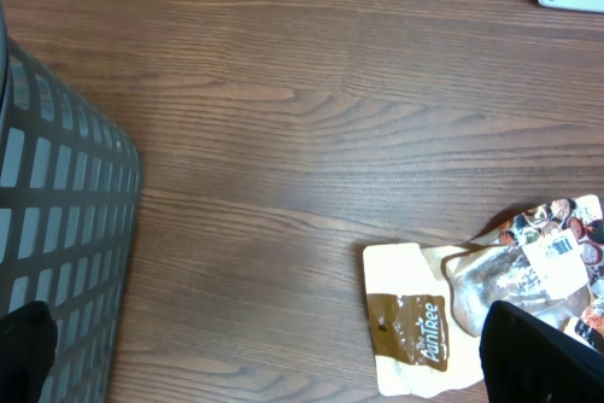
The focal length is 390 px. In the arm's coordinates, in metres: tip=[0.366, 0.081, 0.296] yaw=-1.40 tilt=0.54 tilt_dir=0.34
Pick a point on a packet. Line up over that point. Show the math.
Packet: at (532, 264)
Going straight down, the gripper lands at: (276, 243)
Offset right in the image ≈ 0.221 m
Offset up in the image ≈ -0.013 m
Image right, in the arm's axes = (cos(yaw), sin(yaw)) = (cos(-1.40), sin(-1.40)) = (0.170, -0.985)
Image up, in the arm's axes = (-sin(yaw), cos(yaw)) = (0.985, 0.170)
Move = offset right * image right + offset up * image up = 0.221 * (0.170, -0.985) + (-0.013) * (0.985, 0.170) = (0.025, -0.220) m
Target = tip + move = (0.366, 0.081) + (0.025, -0.220) = (0.391, -0.139) m
Distance to move = sqrt(0.025^2 + (-0.220)^2) = 0.221 m
Lined up already (within 0.02 m)? 0.221 >= 0.02, so no
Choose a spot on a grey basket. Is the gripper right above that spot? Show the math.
Grey basket: at (1, 173)
Going straight down, the gripper lands at: (276, 243)
Offset right in the image ≈ -0.111 m
Offset up in the image ≈ 0.044 m
Image right, in the arm's axes = (cos(yaw), sin(yaw)) = (cos(-1.40), sin(-1.40)) = (0.170, -0.985)
Image up, in the arm's axes = (-sin(yaw), cos(yaw)) = (0.985, 0.170)
Move = offset right * image right + offset up * image up = -0.111 * (0.170, -0.985) + 0.044 * (0.985, 0.170) = (0.024, 0.117) m
Target = tip + move = (0.366, 0.081) + (0.024, 0.117) = (0.390, 0.198) m
Distance to move = sqrt(0.024^2 + 0.117^2) = 0.119 m
Lined up (within 0.02 m)? 0.119 >= 0.02, so no
